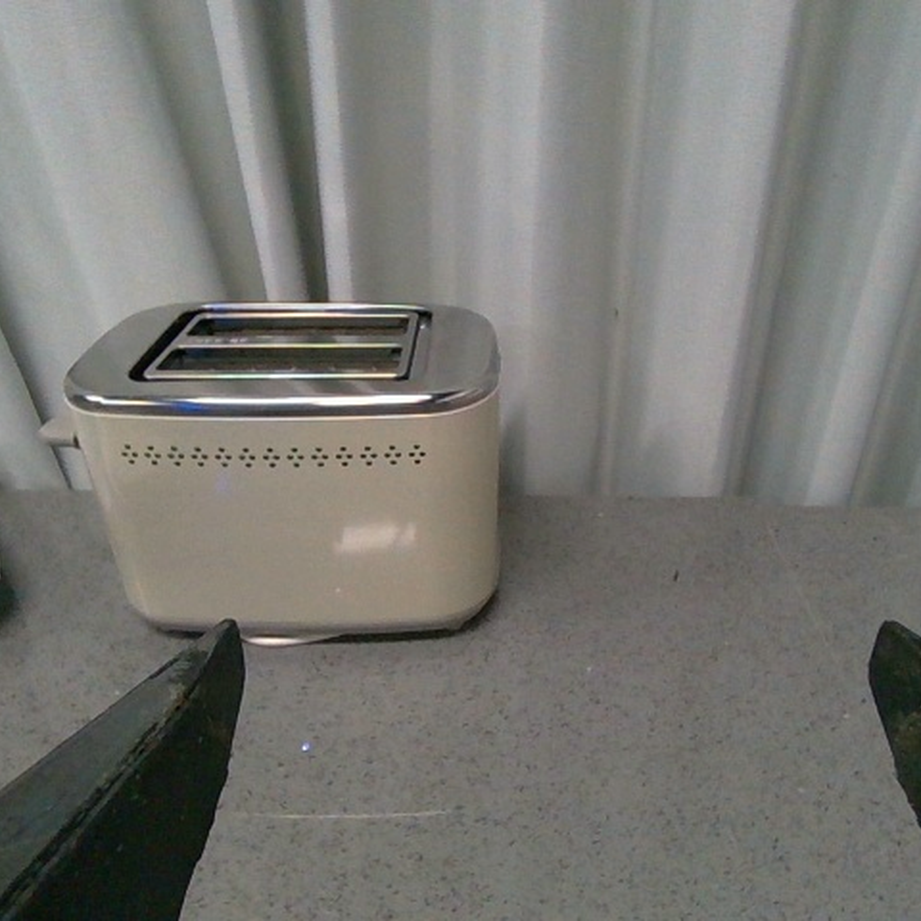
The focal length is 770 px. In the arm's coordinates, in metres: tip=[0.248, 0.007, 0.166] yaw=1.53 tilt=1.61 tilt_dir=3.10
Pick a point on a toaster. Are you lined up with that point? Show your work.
Toaster: at (292, 459)
Where the gripper would land if lowered vertically: below the image
Offset right in the image ≈ -0.117 m
Offset up in the image ≈ 0.297 m
Image right, in the arm's axes = (cos(yaw), sin(yaw)) = (cos(1.53), sin(1.53)) = (0.041, 0.999)
Image up, in the arm's axes = (-sin(yaw), cos(yaw)) = (-0.999, 0.041)
Move = offset right * image right + offset up * image up = -0.117 * (0.041, 0.999) + 0.297 * (-0.999, 0.041) = (-0.301, -0.105) m
New position = tip + move = (0.248, 0.007) + (-0.301, -0.105) = (-0.053, -0.098) m
Length of the move = sqrt((-0.301)^2 + (-0.105)^2) = 0.319 m
Lined up (within 0.02 m)? 0.319 >= 0.02, so no
